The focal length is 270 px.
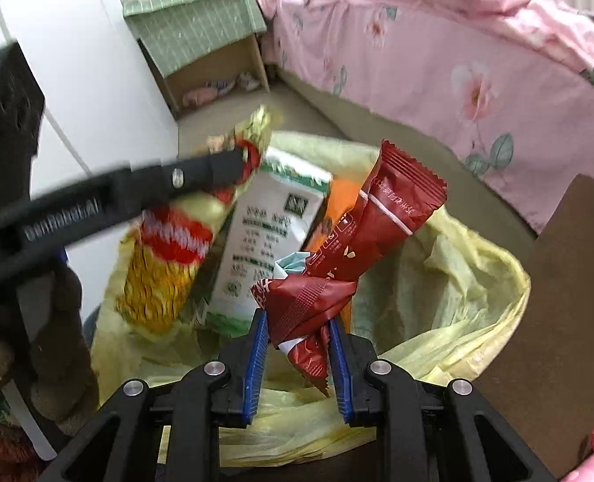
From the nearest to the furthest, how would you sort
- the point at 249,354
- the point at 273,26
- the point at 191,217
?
the point at 249,354
the point at 191,217
the point at 273,26

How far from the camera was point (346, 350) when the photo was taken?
8.8 centimetres

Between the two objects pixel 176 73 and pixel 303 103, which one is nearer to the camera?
pixel 303 103

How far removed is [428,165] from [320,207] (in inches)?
18.98

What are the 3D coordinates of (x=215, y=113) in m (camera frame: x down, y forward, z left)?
(-0.718, 1.364, 0.453)

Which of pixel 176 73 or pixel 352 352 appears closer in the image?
pixel 352 352

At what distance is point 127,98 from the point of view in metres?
0.69

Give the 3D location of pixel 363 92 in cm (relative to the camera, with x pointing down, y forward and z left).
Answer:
(-41.7, 66.6, -18.4)

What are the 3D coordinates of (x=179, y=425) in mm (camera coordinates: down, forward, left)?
(45, 51, 29)

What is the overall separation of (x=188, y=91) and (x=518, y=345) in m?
1.89

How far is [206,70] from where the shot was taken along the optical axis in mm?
1391

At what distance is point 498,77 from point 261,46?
139.2 cm

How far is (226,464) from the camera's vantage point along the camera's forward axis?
0.08 metres

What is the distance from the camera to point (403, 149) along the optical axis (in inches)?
23.93

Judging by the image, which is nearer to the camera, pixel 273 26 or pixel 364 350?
pixel 364 350

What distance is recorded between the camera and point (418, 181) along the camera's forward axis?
108mm

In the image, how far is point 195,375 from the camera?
2.79 inches

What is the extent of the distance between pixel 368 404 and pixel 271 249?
4.77 inches

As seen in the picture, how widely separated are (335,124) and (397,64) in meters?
0.52

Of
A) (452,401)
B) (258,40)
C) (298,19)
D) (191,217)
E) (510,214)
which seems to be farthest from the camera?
(258,40)

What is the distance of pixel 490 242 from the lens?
0.42 metres

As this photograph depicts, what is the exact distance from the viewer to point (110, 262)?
0.42 meters

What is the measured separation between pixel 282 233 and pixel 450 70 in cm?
43.6
